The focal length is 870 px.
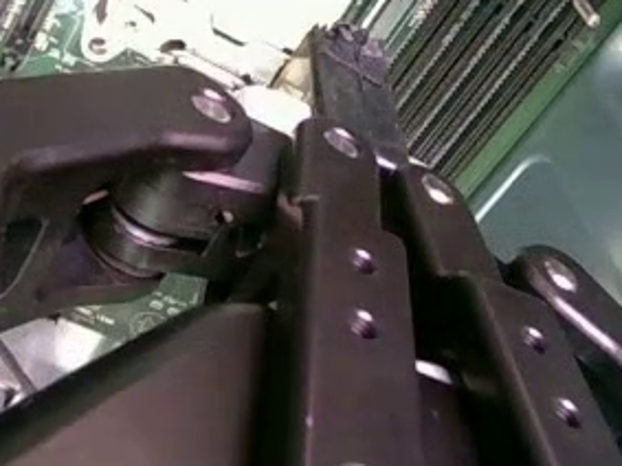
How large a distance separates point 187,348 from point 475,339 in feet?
0.107

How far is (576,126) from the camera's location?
0.240 metres

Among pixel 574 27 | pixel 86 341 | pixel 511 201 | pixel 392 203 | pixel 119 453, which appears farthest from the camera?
pixel 86 341

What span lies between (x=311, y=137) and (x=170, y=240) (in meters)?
0.024

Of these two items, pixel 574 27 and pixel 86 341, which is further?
pixel 86 341

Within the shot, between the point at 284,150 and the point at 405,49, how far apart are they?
0.402 feet

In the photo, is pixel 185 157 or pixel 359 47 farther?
pixel 359 47

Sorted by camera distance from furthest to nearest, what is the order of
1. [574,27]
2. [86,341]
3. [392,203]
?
[86,341], [574,27], [392,203]

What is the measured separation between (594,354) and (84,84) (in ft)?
0.233

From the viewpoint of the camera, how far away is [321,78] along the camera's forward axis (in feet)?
0.470

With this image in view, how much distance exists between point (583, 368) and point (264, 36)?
13.8 centimetres

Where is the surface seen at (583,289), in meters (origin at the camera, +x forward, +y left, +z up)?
(0.121, -0.037, -0.007)

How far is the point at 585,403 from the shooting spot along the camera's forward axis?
3.62 inches

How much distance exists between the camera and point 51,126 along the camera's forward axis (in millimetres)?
92

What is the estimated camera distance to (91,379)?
74 mm

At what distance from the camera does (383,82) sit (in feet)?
0.504

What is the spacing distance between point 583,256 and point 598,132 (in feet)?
0.119

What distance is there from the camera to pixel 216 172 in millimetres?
111

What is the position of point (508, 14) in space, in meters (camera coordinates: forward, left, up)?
(0.231, -0.053, 0.059)

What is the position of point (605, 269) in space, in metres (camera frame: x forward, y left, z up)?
(0.209, -0.069, -0.008)

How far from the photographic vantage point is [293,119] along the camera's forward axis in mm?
133

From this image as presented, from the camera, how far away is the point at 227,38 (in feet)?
0.737
